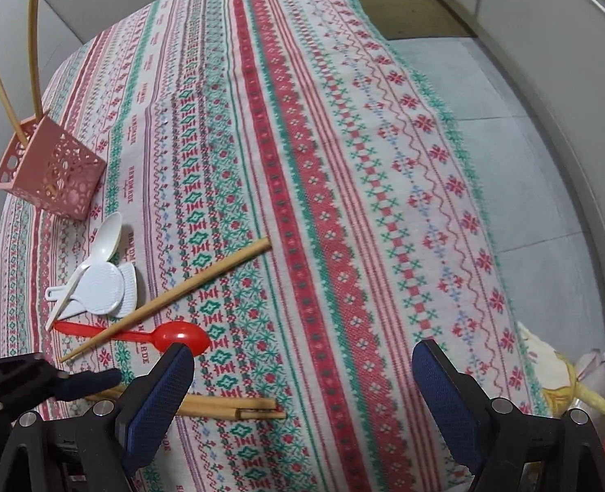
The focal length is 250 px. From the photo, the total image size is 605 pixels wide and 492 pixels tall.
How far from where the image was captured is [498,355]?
0.149 metres

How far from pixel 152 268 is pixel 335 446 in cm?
19.0

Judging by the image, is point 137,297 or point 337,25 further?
point 337,25

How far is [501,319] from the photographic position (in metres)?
0.156

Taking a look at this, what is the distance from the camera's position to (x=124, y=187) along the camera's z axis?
0.234m

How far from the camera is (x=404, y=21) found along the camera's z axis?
2.175 ft

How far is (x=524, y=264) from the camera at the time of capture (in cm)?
45.5

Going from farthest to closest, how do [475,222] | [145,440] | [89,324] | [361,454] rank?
[89,324], [475,222], [361,454], [145,440]

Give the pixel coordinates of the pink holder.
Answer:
(56, 170)

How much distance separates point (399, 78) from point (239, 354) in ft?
0.865

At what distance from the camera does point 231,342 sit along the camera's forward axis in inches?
7.22

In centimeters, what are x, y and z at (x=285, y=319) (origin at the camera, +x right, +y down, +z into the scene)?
(-1.1, 4.8, 18.2)

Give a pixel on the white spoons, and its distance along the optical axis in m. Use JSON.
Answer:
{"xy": [96, 281], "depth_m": 0.203}

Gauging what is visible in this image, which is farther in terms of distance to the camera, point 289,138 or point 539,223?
point 539,223

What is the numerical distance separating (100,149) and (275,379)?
0.306 meters

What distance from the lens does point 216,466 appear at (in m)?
0.158

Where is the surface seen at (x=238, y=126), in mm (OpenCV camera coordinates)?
(-55, -104, 229)

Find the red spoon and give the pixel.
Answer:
(170, 336)

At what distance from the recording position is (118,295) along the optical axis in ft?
0.649

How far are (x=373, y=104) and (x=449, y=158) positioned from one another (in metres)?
0.077
